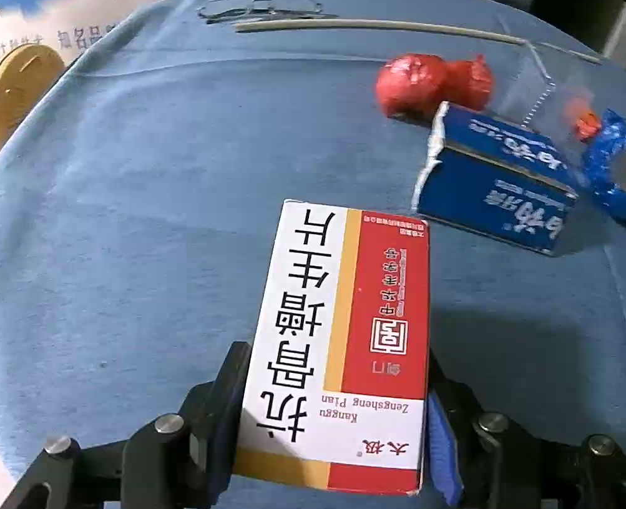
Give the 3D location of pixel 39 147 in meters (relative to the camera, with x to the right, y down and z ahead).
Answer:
(-0.193, -0.074, 0.214)

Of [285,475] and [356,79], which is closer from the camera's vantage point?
[285,475]

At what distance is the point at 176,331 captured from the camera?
156mm

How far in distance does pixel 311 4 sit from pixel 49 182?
0.342 metres

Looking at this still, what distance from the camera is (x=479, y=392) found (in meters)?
0.149

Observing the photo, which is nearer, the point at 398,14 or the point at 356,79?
the point at 356,79

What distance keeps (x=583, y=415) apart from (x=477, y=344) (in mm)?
70

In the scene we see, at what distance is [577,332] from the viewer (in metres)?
0.168

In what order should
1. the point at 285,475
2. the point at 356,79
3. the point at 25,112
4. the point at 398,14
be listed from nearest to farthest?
the point at 285,475, the point at 356,79, the point at 398,14, the point at 25,112

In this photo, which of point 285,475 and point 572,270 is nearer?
point 285,475

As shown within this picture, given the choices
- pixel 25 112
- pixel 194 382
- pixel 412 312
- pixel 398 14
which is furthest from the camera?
pixel 25 112

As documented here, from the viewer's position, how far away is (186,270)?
0.570ft

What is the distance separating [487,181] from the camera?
7.23 inches

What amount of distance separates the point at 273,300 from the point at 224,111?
0.186 metres

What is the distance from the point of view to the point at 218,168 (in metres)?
0.213

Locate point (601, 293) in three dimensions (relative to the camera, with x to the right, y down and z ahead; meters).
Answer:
(0.172, 0.024, 0.183)

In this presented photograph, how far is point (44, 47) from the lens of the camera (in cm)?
75.6

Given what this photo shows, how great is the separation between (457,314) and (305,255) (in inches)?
3.78

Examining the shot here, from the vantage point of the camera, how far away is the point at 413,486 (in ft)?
0.256

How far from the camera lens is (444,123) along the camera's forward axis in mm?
193

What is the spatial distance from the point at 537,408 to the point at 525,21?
2.050ft

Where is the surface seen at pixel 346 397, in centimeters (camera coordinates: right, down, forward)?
(0.8, 3.5, 9.0)

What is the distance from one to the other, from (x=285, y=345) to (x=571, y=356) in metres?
0.155
